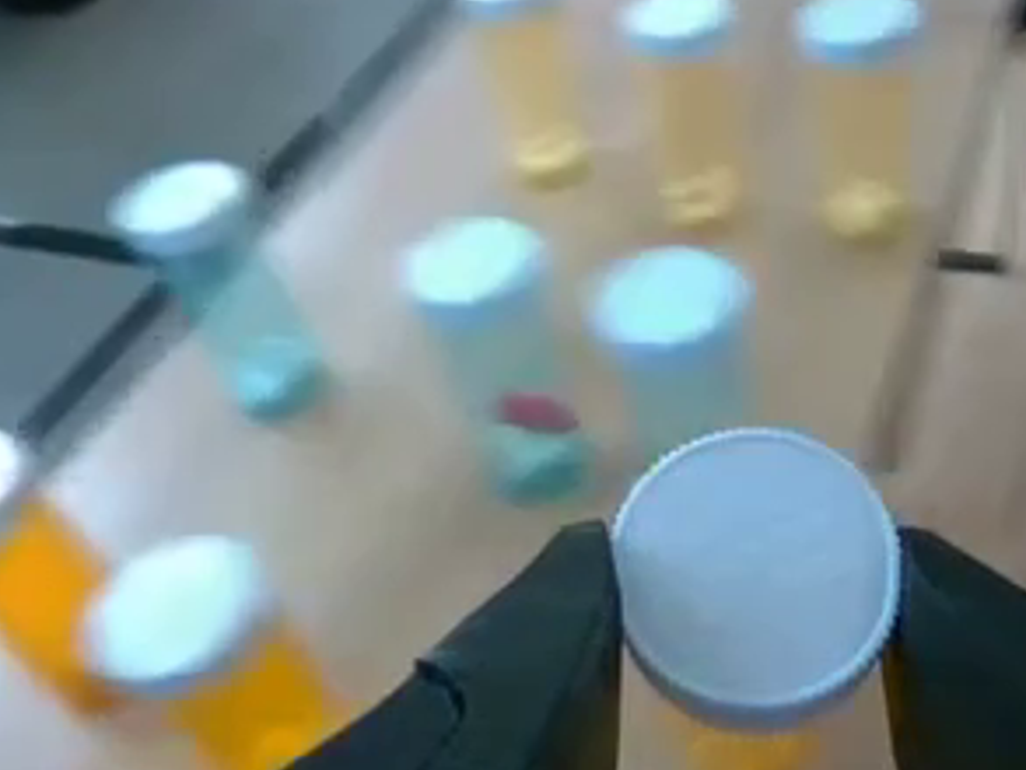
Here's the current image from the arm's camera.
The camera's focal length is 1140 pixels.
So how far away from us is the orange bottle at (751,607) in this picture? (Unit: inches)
It's roughly 4 inches from the lens.
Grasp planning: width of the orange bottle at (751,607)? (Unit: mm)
About 25 millimetres across.
